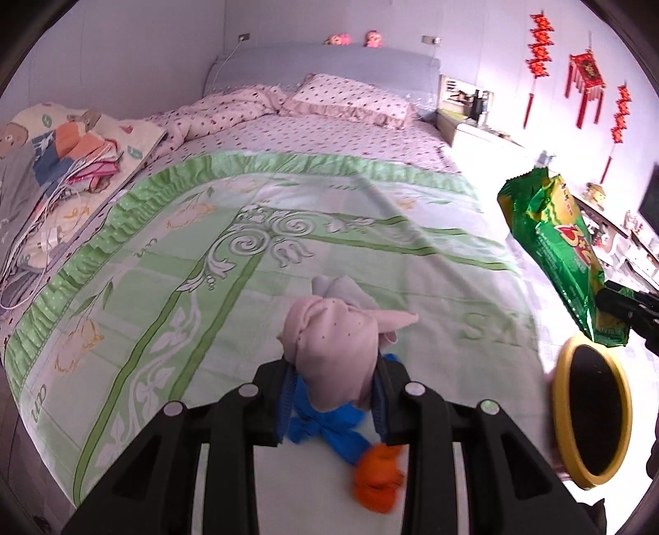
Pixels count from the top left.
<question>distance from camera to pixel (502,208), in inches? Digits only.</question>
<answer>5</answer>
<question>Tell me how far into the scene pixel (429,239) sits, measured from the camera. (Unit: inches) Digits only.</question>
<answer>16</answer>
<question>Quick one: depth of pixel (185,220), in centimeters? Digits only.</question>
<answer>45</answer>
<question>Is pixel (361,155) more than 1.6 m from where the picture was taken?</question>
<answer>No</answer>
